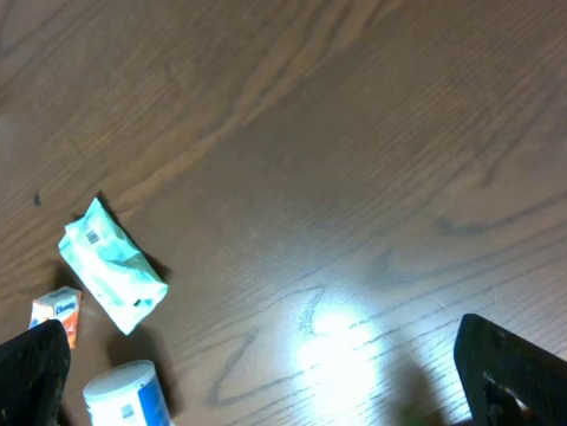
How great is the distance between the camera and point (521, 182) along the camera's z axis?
1.156 feet

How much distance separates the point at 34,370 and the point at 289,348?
350 mm

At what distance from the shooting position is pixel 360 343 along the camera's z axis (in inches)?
15.51

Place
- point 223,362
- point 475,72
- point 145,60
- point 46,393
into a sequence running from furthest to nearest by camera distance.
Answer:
point 223,362 → point 145,60 → point 475,72 → point 46,393

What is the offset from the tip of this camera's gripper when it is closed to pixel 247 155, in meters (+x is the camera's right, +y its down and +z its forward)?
(-0.030, -0.092, 0.289)

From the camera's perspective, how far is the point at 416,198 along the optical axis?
36.7 centimetres

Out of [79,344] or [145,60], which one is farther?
[79,344]

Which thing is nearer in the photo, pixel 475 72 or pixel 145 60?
pixel 475 72

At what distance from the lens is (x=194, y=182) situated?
0.396 meters

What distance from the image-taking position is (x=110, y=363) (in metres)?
0.442

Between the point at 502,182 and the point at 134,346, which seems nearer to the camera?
the point at 502,182

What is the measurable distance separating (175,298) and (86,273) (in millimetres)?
102

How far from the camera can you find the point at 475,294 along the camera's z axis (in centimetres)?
37.1

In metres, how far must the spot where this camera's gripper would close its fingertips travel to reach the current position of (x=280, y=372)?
0.345

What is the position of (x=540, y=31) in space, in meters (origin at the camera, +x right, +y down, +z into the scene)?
(0.214, -0.152, 0.334)

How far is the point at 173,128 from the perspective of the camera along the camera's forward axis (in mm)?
391

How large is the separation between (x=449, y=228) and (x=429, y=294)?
0.214 ft

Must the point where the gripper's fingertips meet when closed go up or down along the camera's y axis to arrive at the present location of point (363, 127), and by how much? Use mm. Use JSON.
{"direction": "up", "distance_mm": 115}

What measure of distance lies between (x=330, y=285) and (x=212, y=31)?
27.8 cm

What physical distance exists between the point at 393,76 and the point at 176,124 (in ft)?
0.710

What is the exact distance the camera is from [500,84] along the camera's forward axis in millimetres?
344

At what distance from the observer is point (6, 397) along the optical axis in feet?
0.227

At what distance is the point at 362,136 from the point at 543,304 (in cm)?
22.5

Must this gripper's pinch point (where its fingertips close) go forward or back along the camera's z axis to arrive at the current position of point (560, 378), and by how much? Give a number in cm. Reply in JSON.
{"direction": "back", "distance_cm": 2.7}

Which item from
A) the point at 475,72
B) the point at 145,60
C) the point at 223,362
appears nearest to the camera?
the point at 475,72

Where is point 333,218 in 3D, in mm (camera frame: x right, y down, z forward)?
(48, 5, 380)

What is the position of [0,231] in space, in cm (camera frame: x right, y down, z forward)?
(-34.6, 2.2, 44.0)
